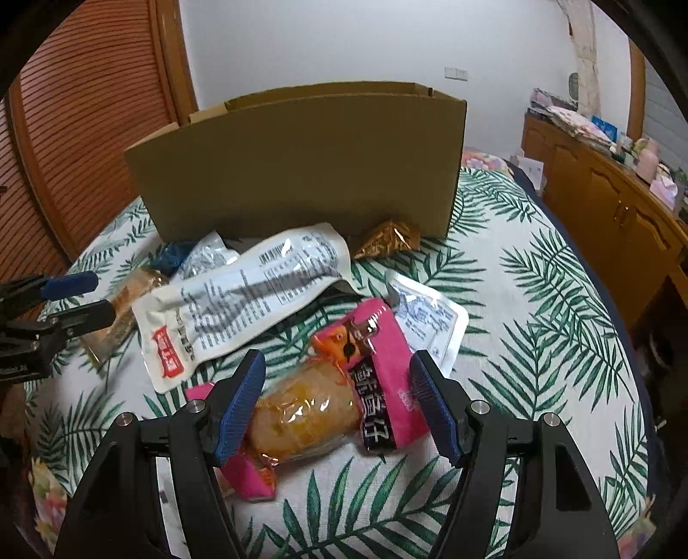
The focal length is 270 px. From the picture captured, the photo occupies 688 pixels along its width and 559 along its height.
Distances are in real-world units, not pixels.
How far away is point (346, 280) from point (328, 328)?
5.7 cm

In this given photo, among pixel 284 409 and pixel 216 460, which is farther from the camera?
pixel 284 409

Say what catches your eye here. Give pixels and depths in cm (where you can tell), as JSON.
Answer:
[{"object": "small brown packet", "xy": [390, 241], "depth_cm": 19.5}, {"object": "long white printed pouch", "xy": [241, 297], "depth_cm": 16.5}, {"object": "orange sausage", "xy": [327, 403], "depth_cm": 10.5}, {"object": "long wooden cabinet", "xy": [610, 201]}]

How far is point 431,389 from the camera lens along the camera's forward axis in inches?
3.49

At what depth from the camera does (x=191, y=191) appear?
206mm

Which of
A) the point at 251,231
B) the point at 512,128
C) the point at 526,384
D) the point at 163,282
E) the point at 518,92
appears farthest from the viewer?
the point at 512,128

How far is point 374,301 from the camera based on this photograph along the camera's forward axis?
0.469ft

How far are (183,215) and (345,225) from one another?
16.4cm

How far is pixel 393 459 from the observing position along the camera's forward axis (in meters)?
0.108

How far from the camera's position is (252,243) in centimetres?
23.9

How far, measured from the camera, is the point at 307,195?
0.673 ft

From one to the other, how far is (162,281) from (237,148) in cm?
12.6

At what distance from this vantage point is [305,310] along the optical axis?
17.9 centimetres

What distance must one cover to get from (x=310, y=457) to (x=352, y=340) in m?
0.065

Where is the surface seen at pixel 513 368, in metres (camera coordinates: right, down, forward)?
(0.109, 0.052, 0.132)

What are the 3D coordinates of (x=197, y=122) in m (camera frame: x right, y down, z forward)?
(-0.108, -0.126, 0.155)

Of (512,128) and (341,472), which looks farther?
(512,128)

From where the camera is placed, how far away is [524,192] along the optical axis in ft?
0.936
